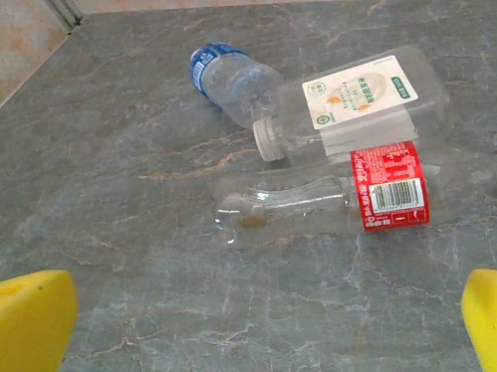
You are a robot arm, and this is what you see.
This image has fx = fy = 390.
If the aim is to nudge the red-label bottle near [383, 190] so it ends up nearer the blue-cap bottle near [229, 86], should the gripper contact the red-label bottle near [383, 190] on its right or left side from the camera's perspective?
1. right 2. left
1
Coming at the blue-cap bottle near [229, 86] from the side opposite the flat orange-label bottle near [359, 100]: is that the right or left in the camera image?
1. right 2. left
2
